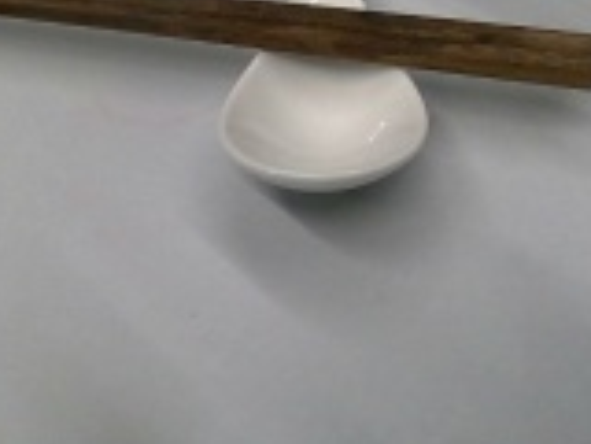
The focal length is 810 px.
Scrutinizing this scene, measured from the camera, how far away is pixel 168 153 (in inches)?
7.17

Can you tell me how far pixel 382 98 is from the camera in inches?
6.83

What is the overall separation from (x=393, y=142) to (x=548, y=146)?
38 millimetres

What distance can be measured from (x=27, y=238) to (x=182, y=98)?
5.1 centimetres

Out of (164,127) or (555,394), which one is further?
(164,127)

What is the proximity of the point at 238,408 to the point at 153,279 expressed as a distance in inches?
1.32

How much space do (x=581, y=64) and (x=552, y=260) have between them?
0.132 ft

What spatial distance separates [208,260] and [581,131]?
85 millimetres

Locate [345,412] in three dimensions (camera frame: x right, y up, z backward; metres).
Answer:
(0.008, -0.033, -0.144)

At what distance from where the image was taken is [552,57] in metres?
0.168

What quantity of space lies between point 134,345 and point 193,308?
1.4 centimetres

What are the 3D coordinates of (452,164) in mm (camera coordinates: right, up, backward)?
(33, 12, -176)

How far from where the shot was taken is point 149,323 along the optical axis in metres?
0.156

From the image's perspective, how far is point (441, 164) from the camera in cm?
17.7

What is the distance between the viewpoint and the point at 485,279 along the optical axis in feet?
0.522

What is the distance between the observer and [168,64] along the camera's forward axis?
0.656 feet

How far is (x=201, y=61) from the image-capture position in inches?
7.87

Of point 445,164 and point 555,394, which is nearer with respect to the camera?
point 555,394

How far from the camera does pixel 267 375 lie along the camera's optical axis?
0.149 meters

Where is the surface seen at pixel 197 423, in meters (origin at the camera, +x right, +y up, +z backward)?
(-0.018, -0.036, -0.144)
